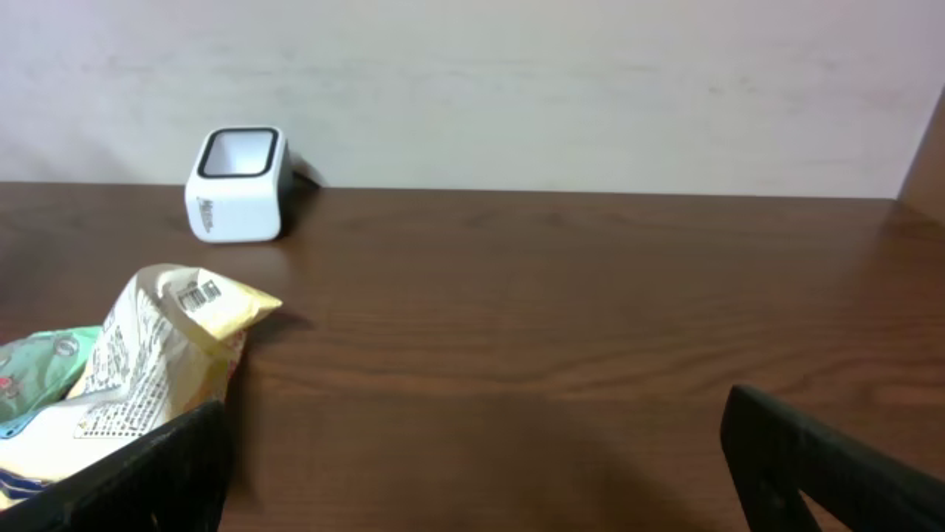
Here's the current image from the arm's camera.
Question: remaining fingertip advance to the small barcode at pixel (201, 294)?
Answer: ~8.2 inches.

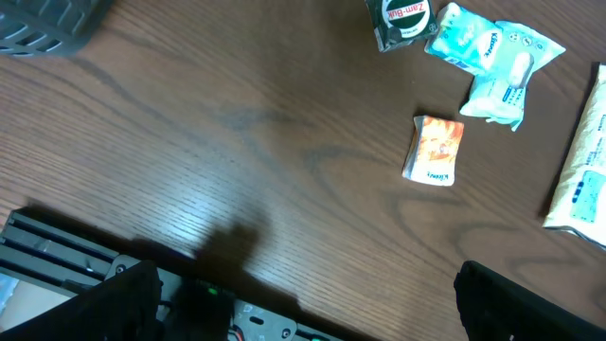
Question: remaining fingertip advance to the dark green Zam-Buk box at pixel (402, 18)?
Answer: ~11.7 inches.

